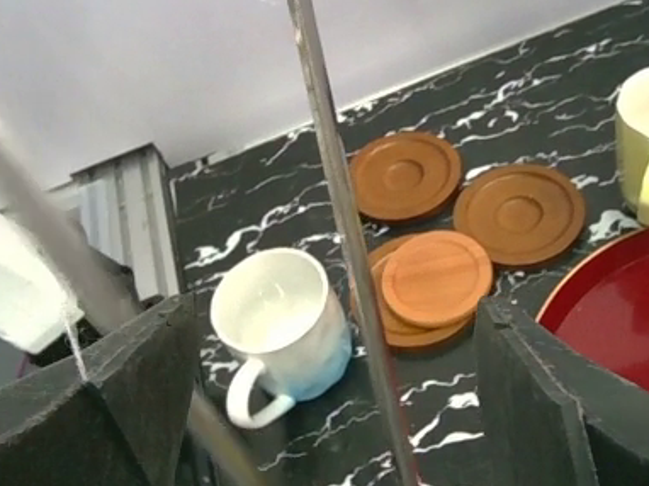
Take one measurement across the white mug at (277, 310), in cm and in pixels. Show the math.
True size ≈ 11.8 cm
Edge pixels: (266, 249), (294, 405)
Apparent size = √((294 - 266)² + (405 - 249)²) = 158 px
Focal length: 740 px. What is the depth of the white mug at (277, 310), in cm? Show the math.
Depth = focal length · true size / apparent size = 740 · 11.8 / 158 = 55.3 cm
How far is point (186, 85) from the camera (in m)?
0.759
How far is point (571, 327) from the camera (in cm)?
54.8
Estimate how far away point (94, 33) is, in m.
0.690
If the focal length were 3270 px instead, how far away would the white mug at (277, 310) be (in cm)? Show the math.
Depth = focal length · true size / apparent size = 3270 · 11.8 / 158 = 244.2 cm
